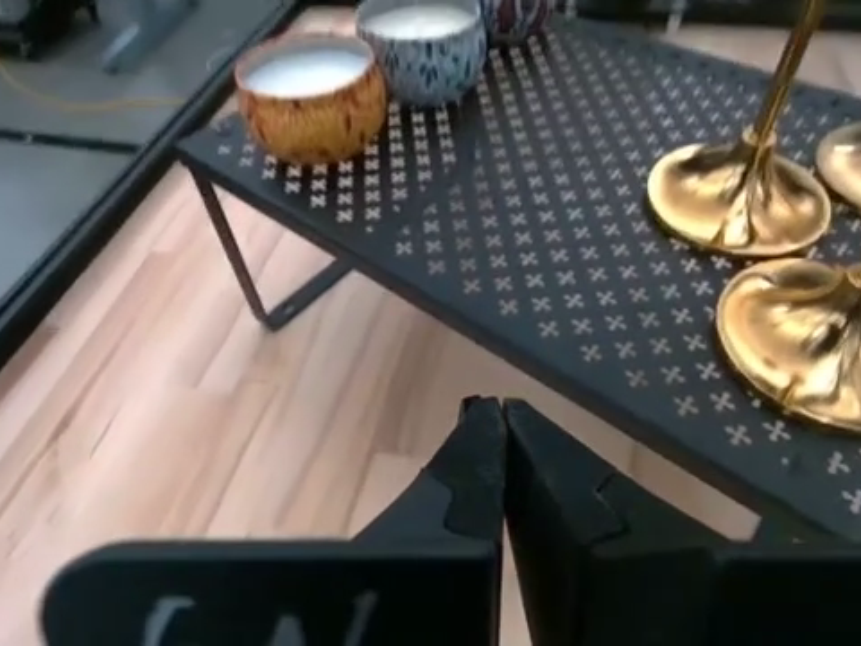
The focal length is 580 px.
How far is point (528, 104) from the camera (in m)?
0.28
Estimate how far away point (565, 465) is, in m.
0.08
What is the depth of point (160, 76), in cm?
238.5
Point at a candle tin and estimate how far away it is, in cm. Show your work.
Pixel: (309, 78)
Edge pixels: (238, 107), (384, 91)
Span in the image = sqrt((384 - 238)**2 + (107 - 91)**2) = 147 px
Real span ~ 6.0 cm
Distance = focal length * real span / span in the image = 580 * 6.0 / 147 = 23.7 cm
